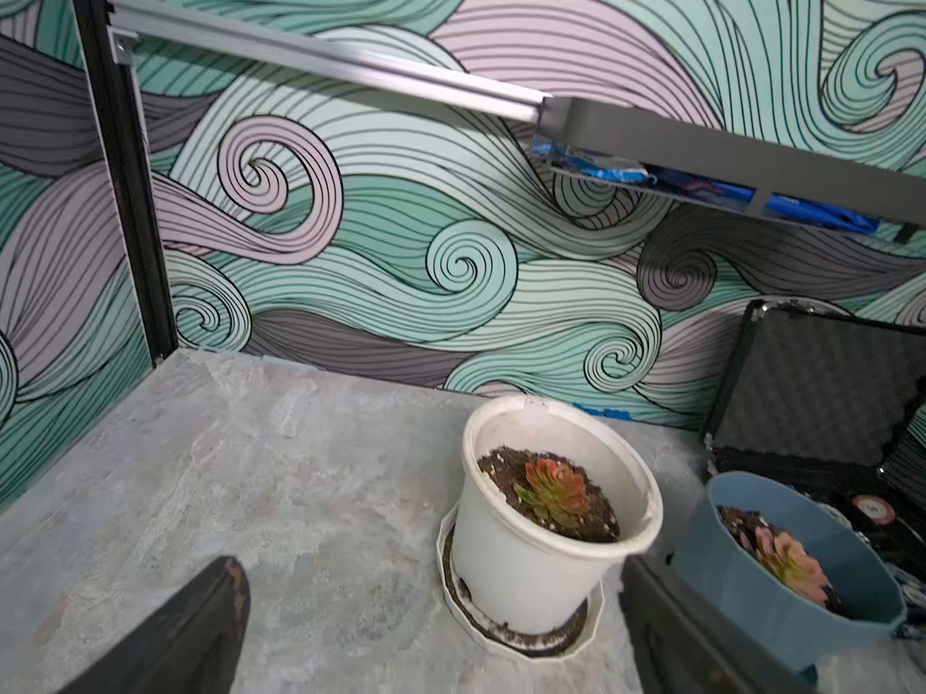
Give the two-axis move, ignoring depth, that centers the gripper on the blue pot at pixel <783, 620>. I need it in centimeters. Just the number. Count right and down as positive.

[26.6, 21.7]

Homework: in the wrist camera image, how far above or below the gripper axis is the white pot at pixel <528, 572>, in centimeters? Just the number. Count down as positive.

18.5

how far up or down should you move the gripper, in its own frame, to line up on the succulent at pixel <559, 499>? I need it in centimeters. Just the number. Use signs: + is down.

17.2

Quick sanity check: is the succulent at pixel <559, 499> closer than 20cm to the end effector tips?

nope

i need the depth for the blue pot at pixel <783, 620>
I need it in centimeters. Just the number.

29.6

